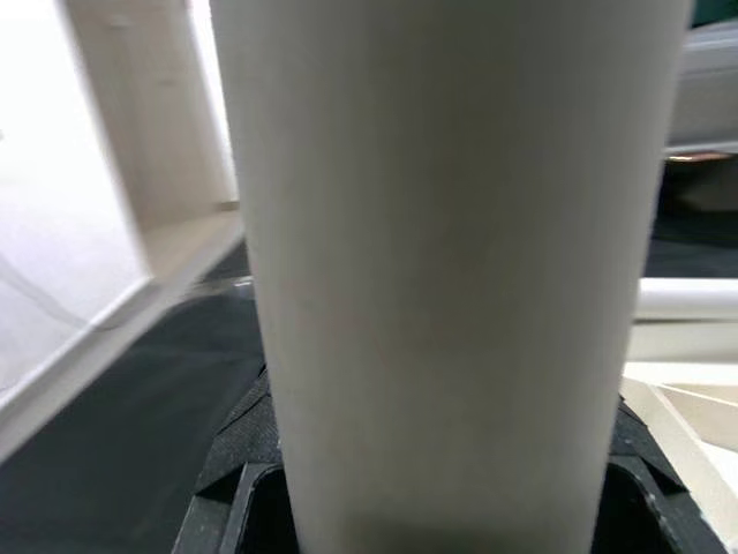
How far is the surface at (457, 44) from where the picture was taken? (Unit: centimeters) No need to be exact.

about 4cm

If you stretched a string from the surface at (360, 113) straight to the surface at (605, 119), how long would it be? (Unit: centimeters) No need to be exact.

about 2cm

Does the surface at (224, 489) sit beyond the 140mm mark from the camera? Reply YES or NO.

NO

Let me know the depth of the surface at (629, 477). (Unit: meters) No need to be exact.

about 0.06m

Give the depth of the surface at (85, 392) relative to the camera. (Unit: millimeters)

about 436mm

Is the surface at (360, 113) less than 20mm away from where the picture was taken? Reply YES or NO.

NO

